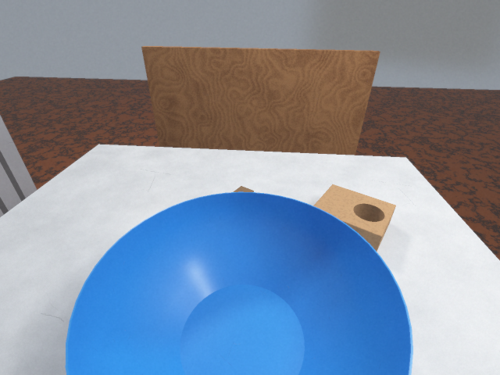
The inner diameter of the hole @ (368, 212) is 3.6 centimetres.
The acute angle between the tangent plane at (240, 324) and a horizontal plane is 0 deg.
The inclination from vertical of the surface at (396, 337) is 14 deg.
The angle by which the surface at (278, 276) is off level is 35 deg.
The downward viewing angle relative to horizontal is 33 deg.
